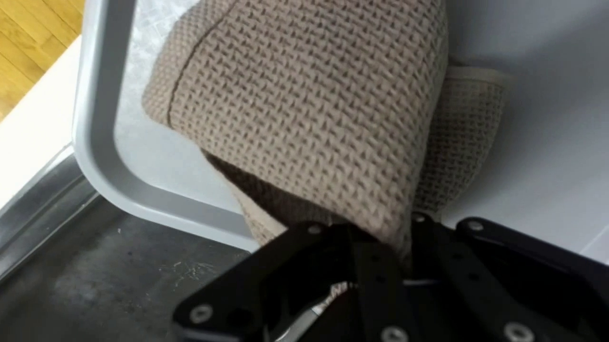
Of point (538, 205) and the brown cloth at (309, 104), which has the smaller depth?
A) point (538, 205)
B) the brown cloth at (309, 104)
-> B
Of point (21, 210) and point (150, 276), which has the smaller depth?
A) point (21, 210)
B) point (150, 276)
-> A
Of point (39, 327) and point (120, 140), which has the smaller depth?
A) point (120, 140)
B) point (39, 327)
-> A
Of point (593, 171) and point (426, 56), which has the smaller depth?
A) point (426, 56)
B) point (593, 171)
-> A
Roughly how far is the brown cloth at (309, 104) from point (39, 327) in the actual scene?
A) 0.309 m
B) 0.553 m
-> B
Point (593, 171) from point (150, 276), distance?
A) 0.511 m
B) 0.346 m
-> A
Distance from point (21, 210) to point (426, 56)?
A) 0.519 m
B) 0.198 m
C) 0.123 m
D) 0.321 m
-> D
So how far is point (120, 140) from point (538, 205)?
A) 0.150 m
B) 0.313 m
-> B
